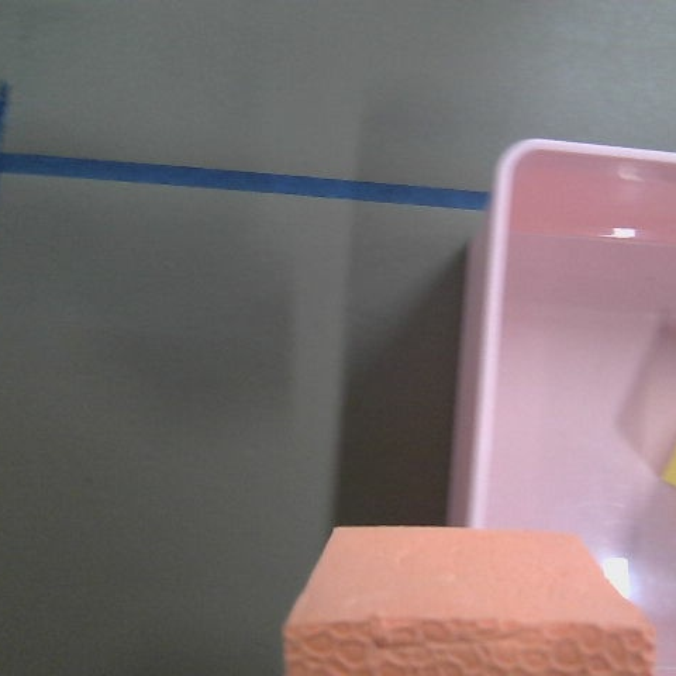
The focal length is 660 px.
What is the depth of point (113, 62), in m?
0.329
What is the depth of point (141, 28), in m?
0.331
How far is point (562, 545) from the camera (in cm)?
13.4
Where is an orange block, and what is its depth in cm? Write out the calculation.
Position in the image: (397, 599)
Edge pixels: (297, 601), (627, 601)
Apparent size = 627 − 297 = 330 px
True size ≈ 5.5 cm
Depth = focal length × true size / apparent size = 660 × 5.5 / 330 = 11.0 cm
